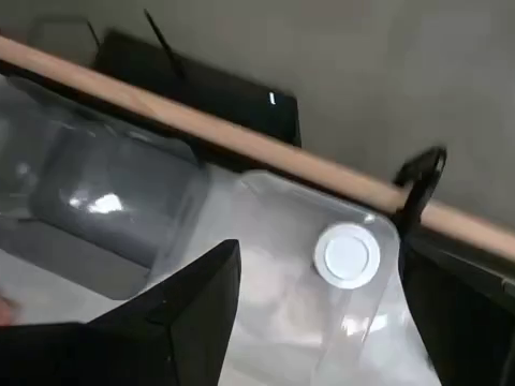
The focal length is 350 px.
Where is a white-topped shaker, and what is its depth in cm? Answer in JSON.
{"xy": [347, 255], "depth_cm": 23.8}
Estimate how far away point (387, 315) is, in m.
0.340
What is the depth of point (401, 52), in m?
1.218
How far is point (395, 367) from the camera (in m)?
0.336
